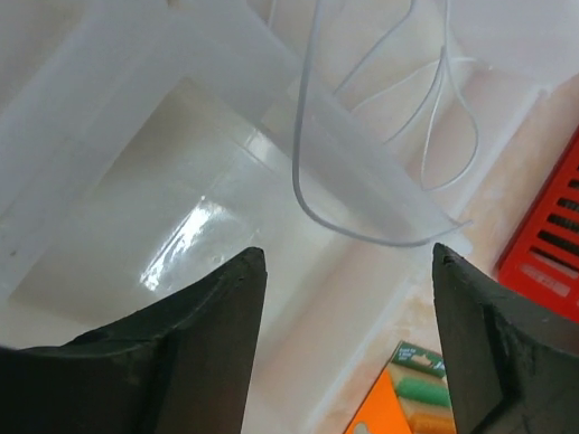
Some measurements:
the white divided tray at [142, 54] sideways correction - left by 4.4 cm
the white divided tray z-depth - 9.3 cm
